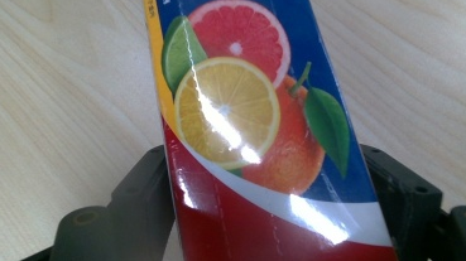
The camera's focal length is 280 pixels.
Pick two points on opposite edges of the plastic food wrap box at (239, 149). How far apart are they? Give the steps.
Real size: about 4.3 cm
Edge pixels: (168, 160), (352, 132)
Size in the image = sqrt((352 - 168)^2 + (160 - 132)^2) = 186 px
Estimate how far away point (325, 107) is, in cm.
6.8
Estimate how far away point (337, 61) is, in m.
0.13
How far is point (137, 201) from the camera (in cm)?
6.8
